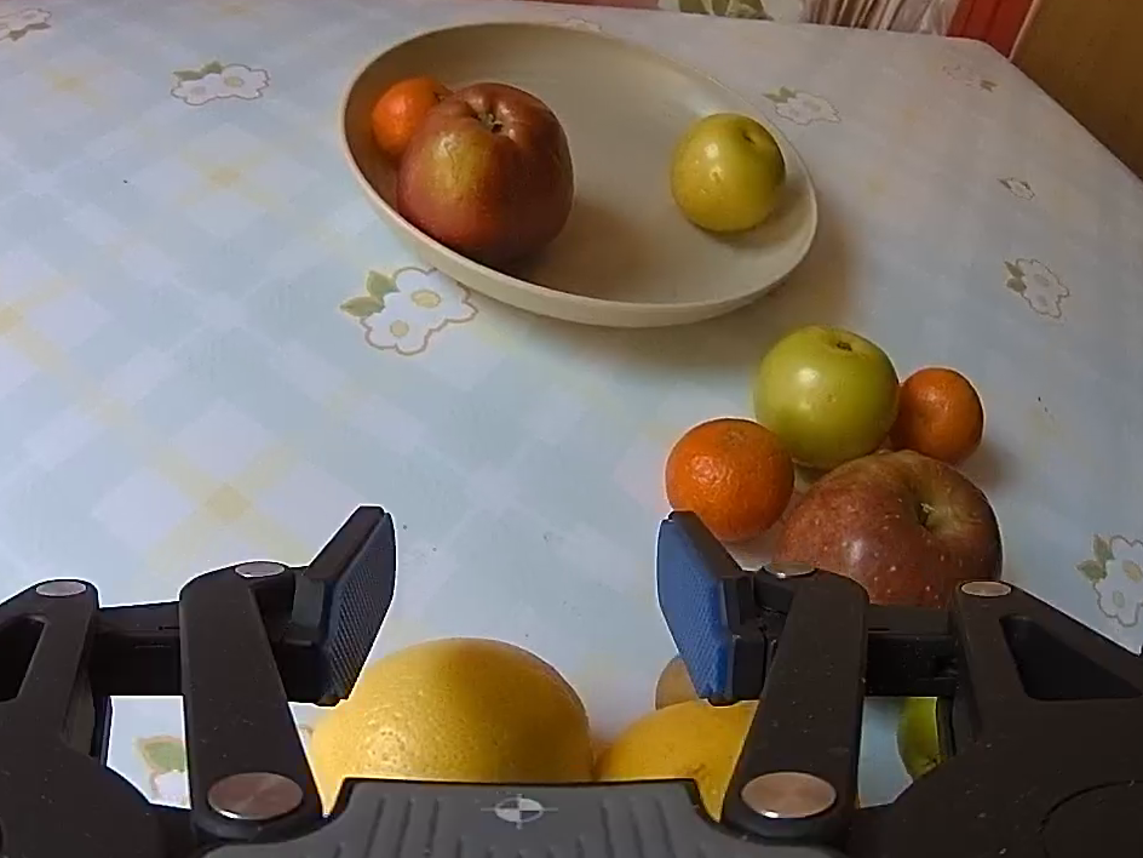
(1) Suppose the red apple at (488, 164) gets carried past the green apple at (730, 170) to its far side. Would it go left or right across the image?
a. right
b. left
Solution: a. right
(2) To guide a person at the camera from the red apple at (488, 164) to the green apple at (730, 170), do I say go right or left?
a. left
b. right
Solution: b. right
